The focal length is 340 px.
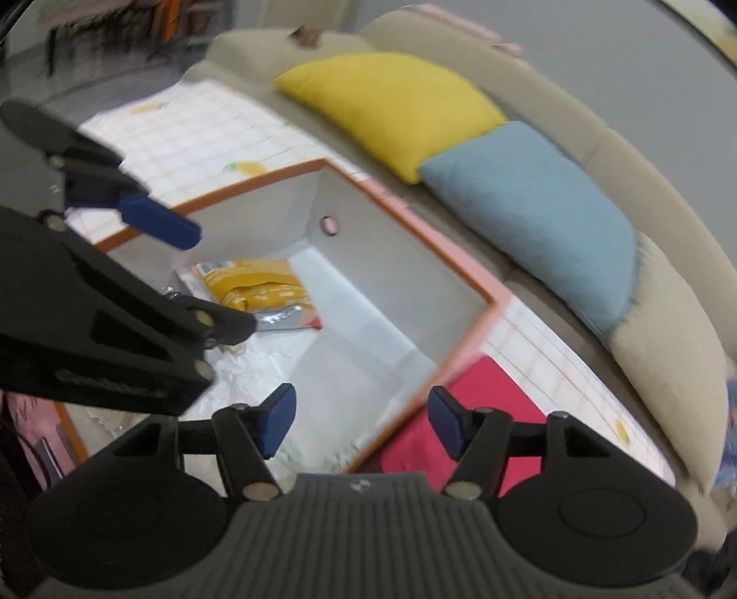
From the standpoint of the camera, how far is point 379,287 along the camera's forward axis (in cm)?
35.3

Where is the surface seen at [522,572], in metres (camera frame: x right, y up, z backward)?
(0.022, -0.036, -0.033)

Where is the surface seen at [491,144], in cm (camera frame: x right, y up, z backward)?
(23.3, 30.1, -54.3)

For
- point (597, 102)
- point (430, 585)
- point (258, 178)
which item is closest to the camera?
point (430, 585)

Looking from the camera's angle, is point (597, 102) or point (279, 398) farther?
point (597, 102)

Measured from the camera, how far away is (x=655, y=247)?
1.858ft

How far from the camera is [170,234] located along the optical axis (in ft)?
0.499

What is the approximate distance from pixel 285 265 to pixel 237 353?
0.099m

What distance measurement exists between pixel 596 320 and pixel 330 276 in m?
0.415

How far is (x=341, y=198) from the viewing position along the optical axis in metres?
0.327

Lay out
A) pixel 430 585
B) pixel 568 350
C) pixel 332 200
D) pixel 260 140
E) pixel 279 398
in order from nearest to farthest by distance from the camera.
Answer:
1. pixel 430 585
2. pixel 279 398
3. pixel 332 200
4. pixel 568 350
5. pixel 260 140

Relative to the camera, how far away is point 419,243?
293 millimetres

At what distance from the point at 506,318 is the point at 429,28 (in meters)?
1.202

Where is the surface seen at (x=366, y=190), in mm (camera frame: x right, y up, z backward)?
(4, 109, -303)

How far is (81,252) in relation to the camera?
0.233ft

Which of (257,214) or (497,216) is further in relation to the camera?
(497,216)

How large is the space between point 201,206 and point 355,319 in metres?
0.189

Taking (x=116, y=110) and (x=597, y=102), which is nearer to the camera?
(x=116, y=110)

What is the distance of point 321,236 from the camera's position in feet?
1.228

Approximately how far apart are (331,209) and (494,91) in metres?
0.991

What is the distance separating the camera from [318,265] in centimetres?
38.1

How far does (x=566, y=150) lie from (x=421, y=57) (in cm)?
61.7

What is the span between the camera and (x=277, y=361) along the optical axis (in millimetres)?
304
